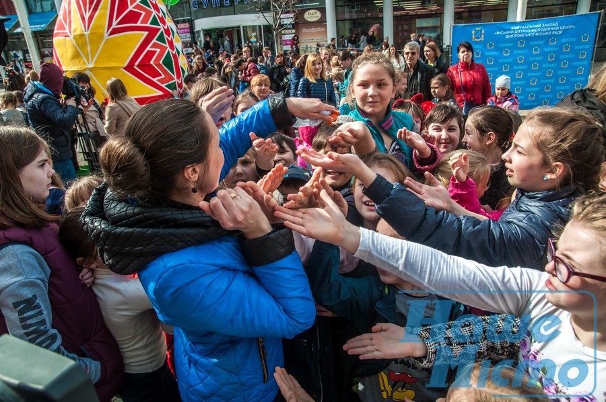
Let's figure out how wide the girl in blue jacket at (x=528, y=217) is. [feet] Roughly 1.2 ft.
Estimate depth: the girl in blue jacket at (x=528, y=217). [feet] 3.9 ft or so.
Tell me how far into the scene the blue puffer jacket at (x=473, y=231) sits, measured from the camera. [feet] 4.0 ft, roughly.
